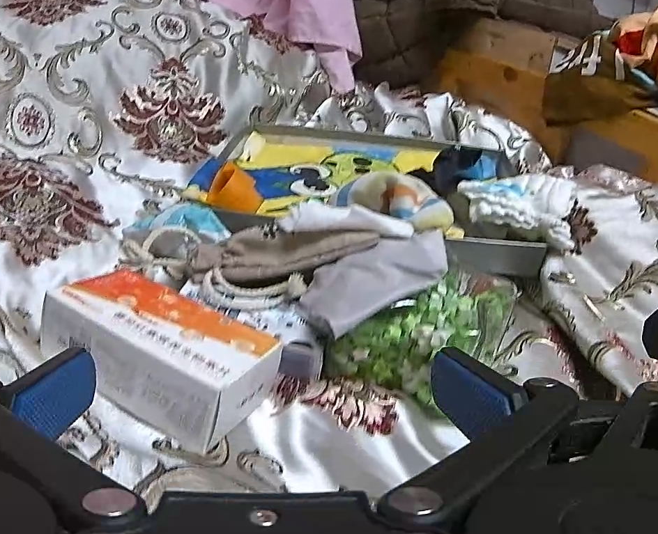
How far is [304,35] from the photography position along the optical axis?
863 millimetres

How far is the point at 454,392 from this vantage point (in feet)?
0.43

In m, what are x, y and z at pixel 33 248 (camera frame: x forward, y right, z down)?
(0.370, -0.235, -0.011)

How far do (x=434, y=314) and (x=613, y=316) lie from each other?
20.6cm

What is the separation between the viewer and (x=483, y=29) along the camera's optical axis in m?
0.84

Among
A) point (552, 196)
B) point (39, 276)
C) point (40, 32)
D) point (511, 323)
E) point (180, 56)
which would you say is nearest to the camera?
point (39, 276)

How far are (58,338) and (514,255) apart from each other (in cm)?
37.8

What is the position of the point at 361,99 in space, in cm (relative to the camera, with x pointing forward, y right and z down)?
(85.2, 5.9, -28.2)

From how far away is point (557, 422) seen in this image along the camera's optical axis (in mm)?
85

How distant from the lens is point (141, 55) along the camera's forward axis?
64.8cm

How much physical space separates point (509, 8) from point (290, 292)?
77.2 centimetres

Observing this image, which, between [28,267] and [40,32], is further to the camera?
[40,32]

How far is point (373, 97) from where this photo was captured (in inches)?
32.92

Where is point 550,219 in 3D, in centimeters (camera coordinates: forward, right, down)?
(44.8, 20.4, -4.0)

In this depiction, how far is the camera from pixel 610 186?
56.7 centimetres

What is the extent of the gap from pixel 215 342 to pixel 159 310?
41mm

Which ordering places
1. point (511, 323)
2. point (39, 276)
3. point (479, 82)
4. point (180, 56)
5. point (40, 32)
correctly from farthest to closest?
point (479, 82) > point (180, 56) > point (40, 32) > point (511, 323) > point (39, 276)

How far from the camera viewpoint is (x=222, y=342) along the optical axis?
0.28 m

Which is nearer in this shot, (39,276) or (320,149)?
(39,276)

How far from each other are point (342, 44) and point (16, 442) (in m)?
0.91

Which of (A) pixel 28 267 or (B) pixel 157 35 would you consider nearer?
(A) pixel 28 267

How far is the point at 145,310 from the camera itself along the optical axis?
284 mm

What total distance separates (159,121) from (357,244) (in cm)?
40.4
